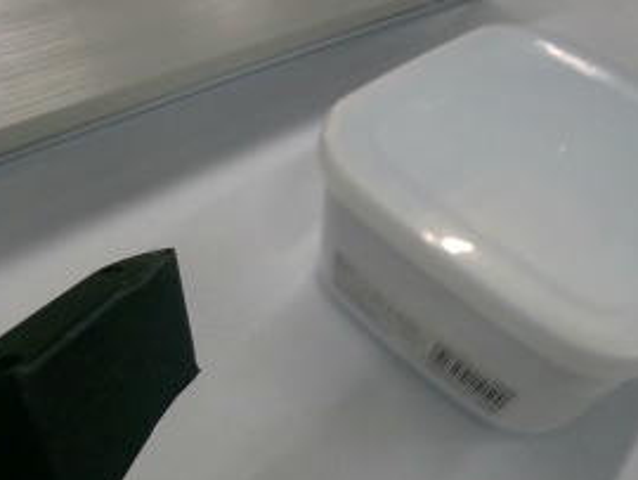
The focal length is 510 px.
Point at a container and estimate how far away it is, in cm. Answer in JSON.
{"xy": [535, 223], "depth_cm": 13.7}
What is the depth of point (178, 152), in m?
0.212
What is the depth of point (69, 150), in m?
0.201
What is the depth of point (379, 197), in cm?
13.0
